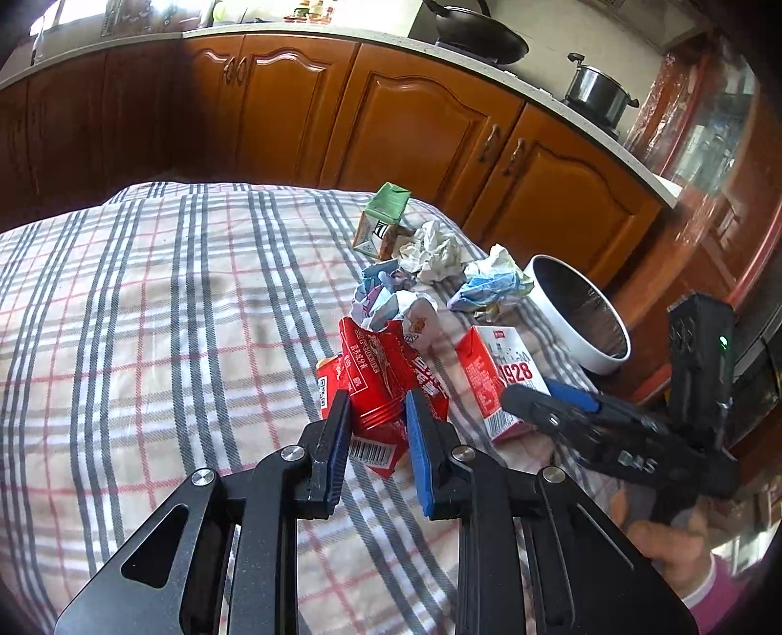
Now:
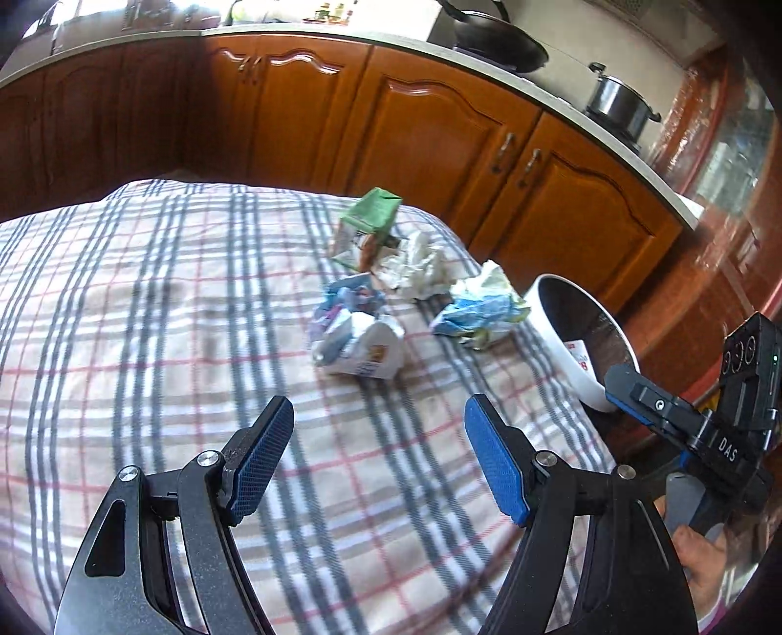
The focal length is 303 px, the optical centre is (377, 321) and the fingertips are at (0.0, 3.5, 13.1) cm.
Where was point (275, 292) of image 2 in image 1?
[311, 280]
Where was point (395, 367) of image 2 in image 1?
[429, 338]
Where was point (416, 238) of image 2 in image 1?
[431, 227]
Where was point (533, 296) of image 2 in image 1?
[530, 274]
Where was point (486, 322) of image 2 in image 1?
[497, 296]
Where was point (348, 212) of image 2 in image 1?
[369, 206]
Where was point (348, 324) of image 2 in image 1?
[393, 301]
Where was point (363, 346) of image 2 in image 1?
[408, 319]
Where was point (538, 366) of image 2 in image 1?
[542, 334]
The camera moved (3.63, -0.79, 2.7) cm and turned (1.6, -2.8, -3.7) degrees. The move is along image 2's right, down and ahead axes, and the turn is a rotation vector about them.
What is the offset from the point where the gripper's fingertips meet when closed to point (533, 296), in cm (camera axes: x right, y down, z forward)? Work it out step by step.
Match in image 1: (530, 274)
Lens distortion: too large to triangulate
Estimated depth ≈ 30.7 cm
Right of the camera ≈ 17.6 cm
Down from the camera ≈ -2.9 cm
From the fingertips = (right, down, depth) − fingertips = (17.6, -2.9, 30.7) − (0.0, 3.5, 13.1) = (17.6, -6.4, 17.6) cm
Between the fingers? no
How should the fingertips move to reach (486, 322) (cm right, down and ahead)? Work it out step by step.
Match in image 1: (497, 296)
Lens distortion: too large to triangulate
Estimated depth ≈ 21.4 cm
Right of the camera ≈ 8.1 cm
Down from the camera ≈ 0.0 cm
From the fingertips = (right, down, depth) − fingertips = (8.1, 0.0, 21.4) − (0.0, 3.5, 13.1) = (8.1, -3.5, 8.3) cm
Between the fingers? no
